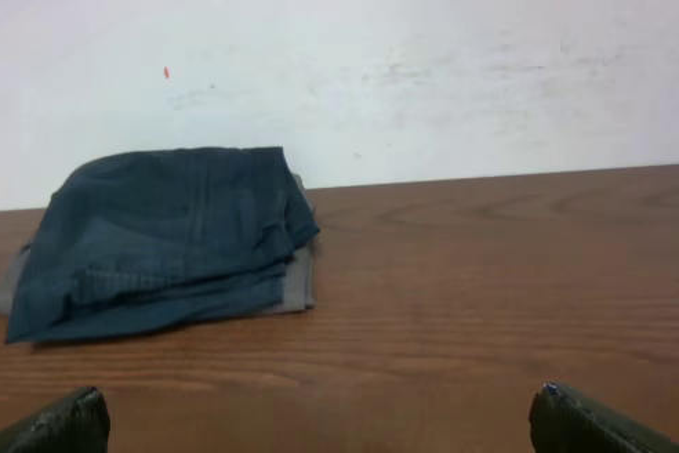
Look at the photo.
Should the operator aim the camera further right or left to push the cloth at <174, 227> out of the frame sooner?
Right.
Pulling the cloth at <174, 227> to centre it in the picture: is the trailing edge its left or right side?
Left.
